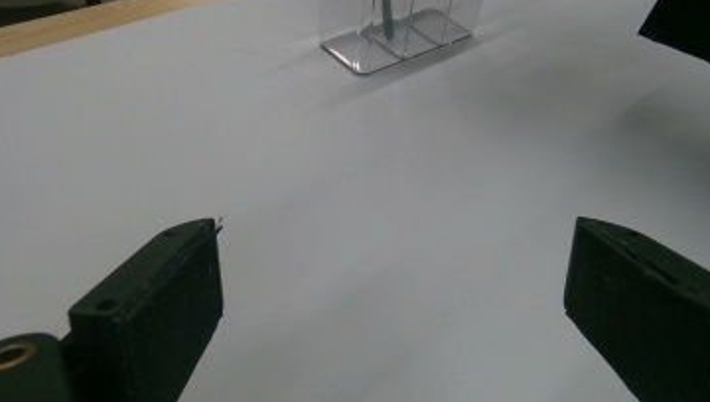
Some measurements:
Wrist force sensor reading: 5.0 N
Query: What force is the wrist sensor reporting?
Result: 5.0 N
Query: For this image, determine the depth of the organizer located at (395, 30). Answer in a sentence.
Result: The camera is 0.316 m from the organizer located at (395, 30).
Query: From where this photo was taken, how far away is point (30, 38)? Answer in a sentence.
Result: It's roughly 0.375 m from the lens.
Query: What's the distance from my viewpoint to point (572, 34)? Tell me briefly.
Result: About 0.389 m from the camera.
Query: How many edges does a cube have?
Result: A cube has 12 edges.
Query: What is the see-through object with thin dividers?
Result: It looks like a clear plastic container or holder with compartments.
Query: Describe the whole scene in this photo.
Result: Two dark gripper fingers reach in from the lower left and lower right over a mostly bare, pale grey or white surface. A clear plastic container is partly visible at the top, and a wooden-coloured edge shows in the top left corner. A dark object is cut off at the upper right.
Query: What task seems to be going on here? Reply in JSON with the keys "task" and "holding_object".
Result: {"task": "unclear; the open gripper is over a mostly empty surface, possibly before or after handling something", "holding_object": false}
